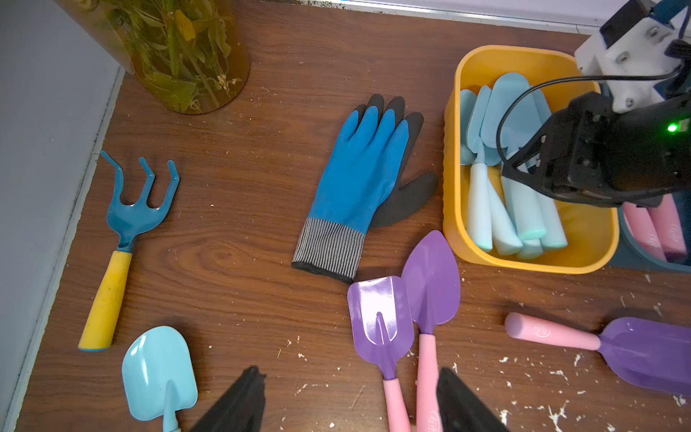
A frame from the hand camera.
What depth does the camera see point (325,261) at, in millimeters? 288 mm.
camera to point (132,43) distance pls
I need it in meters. 0.262 m.
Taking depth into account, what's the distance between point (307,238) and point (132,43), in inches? 10.7 in.
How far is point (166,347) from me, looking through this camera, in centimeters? 26.9 cm.
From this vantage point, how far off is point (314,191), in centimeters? 32.1 cm.
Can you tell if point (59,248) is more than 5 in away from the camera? Yes.
